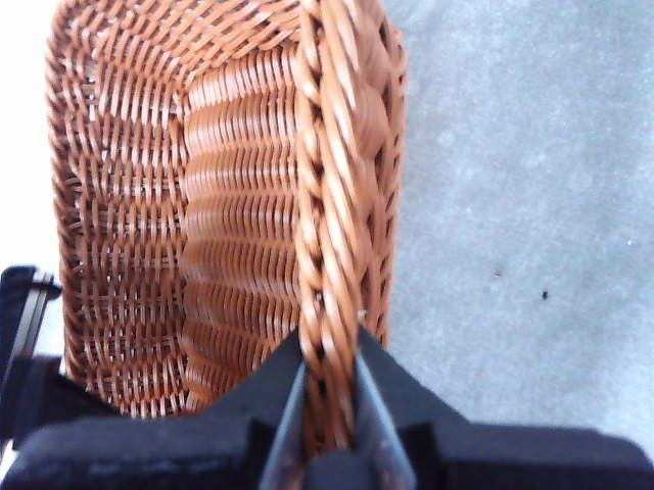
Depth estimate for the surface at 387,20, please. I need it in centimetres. 13.9
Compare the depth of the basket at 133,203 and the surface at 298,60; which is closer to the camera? surface at 298,60
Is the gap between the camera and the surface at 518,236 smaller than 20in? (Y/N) Y
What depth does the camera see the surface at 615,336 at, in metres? 0.212
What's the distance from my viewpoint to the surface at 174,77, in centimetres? 24.5
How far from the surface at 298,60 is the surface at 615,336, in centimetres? 19.2
